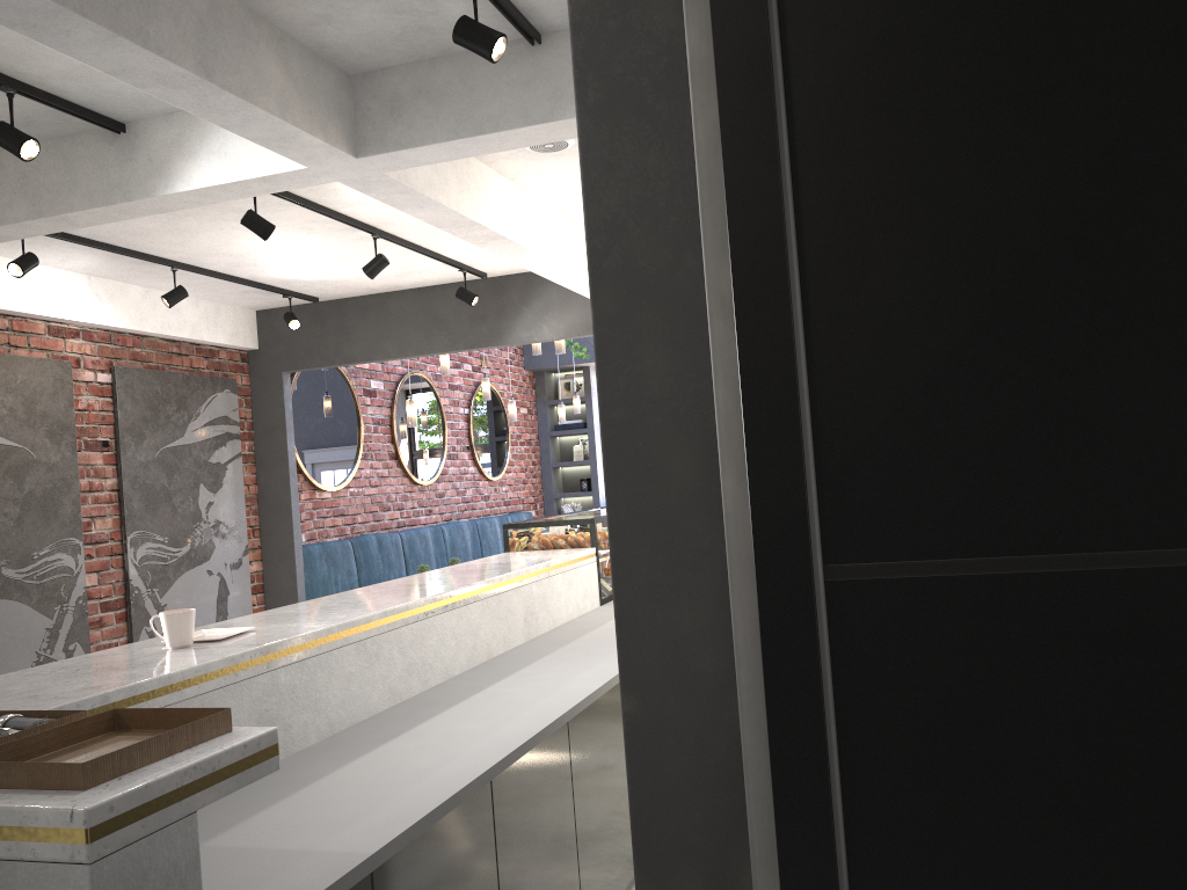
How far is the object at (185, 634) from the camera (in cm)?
278.8
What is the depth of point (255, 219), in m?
4.688
